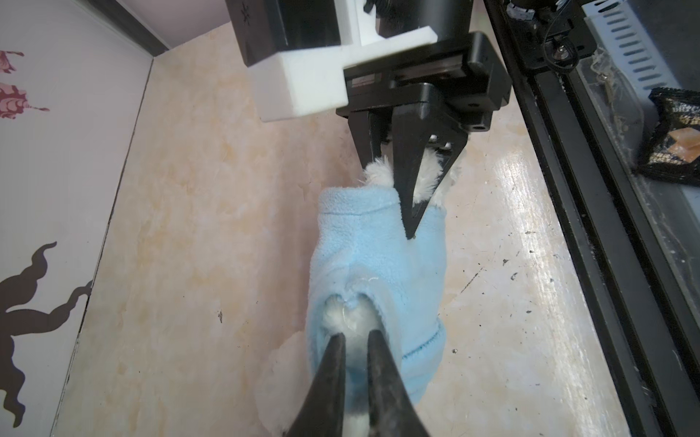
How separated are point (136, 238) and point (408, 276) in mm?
506

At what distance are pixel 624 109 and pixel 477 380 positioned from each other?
29.1cm

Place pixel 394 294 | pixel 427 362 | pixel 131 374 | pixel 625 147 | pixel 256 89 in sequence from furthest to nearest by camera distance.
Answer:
pixel 131 374 > pixel 625 147 > pixel 427 362 > pixel 394 294 > pixel 256 89

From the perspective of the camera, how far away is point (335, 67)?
94mm

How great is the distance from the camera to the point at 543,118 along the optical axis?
279 millimetres

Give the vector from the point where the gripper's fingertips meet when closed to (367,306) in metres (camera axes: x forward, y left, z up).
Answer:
(0.013, -0.007, 0.011)

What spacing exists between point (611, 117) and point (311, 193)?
1.123 ft

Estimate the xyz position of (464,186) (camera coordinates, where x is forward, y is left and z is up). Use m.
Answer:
(0.281, -0.127, 0.023)

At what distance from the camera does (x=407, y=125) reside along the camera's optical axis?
0.440 ft

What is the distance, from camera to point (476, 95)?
128mm

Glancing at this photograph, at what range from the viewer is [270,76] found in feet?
0.291

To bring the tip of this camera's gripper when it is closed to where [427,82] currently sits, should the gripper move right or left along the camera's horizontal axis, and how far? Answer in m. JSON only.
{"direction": "right", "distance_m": 0.042}

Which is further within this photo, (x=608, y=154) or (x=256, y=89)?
(x=608, y=154)

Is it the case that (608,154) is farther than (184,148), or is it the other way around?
(184,148)

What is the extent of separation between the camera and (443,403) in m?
0.230

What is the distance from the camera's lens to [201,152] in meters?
0.446

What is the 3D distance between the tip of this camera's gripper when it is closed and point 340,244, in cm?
5.0

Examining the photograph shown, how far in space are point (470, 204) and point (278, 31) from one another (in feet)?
0.832

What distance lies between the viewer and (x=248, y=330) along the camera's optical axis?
1.028 feet

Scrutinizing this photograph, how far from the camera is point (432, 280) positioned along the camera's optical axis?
0.170 metres

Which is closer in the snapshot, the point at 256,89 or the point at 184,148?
the point at 256,89

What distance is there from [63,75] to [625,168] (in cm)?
90.0

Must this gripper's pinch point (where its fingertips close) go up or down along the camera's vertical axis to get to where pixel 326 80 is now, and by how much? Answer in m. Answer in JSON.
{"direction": "up", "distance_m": 0.096}

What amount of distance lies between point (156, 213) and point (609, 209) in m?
0.630

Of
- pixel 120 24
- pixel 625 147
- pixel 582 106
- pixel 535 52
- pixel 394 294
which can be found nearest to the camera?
pixel 394 294

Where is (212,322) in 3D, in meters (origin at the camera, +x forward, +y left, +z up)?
(0.334, 0.194, -0.147)

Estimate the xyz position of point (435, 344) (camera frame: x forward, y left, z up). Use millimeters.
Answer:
(166, -55, -87)
